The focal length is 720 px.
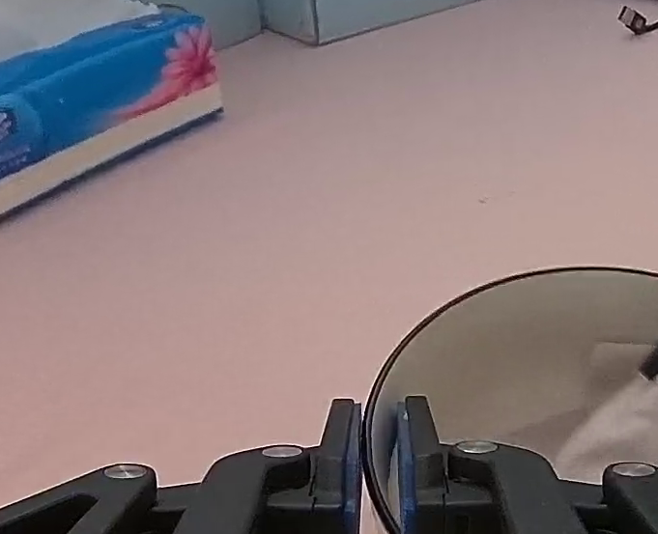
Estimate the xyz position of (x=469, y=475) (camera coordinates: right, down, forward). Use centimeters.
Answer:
(2.3, 3.5, 11.5)

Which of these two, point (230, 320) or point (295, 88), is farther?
point (295, 88)

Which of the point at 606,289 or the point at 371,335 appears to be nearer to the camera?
the point at 606,289

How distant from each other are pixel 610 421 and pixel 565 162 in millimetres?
198

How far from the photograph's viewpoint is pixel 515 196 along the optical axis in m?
0.31

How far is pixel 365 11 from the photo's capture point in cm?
49.8

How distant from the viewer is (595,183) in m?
0.32

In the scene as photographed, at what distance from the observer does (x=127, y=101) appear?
35.9 cm

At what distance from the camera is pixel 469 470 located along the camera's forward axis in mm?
115

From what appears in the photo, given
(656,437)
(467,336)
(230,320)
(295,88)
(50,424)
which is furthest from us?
(295,88)

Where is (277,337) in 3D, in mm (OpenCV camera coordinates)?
(-18, 25, 254)

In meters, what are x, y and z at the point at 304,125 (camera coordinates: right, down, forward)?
(-0.014, -0.078, 0.393)

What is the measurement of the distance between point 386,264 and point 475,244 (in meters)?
0.04

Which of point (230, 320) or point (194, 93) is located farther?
point (194, 93)

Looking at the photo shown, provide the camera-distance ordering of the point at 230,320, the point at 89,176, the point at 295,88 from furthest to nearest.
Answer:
the point at 295,88
the point at 89,176
the point at 230,320

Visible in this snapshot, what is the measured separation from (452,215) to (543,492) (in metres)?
0.22

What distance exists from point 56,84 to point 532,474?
30.5 cm

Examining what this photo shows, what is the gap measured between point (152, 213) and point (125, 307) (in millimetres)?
69

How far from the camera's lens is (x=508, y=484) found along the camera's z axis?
0.10 metres

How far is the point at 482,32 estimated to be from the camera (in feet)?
1.61

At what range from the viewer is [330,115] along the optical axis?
0.40 m

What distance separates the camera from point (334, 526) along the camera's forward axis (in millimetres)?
108

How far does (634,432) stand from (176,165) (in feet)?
0.91
